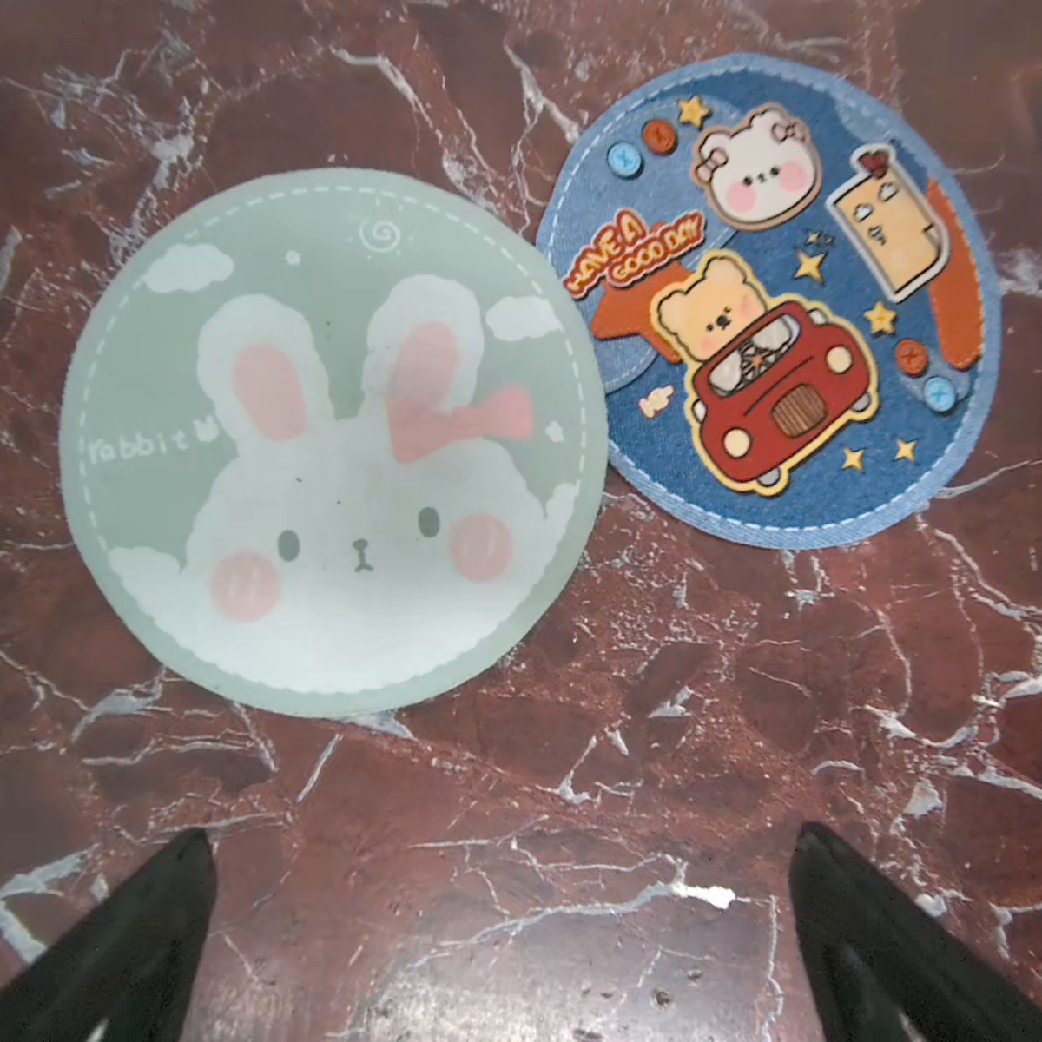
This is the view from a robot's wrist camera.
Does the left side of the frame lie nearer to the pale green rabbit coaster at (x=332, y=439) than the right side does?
yes
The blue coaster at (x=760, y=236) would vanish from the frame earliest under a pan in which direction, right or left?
left
